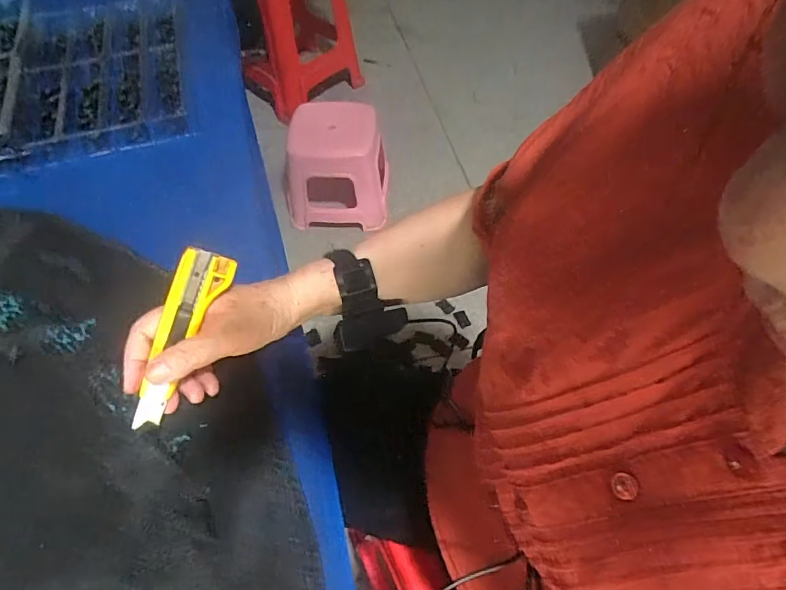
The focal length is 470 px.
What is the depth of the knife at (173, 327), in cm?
38.0
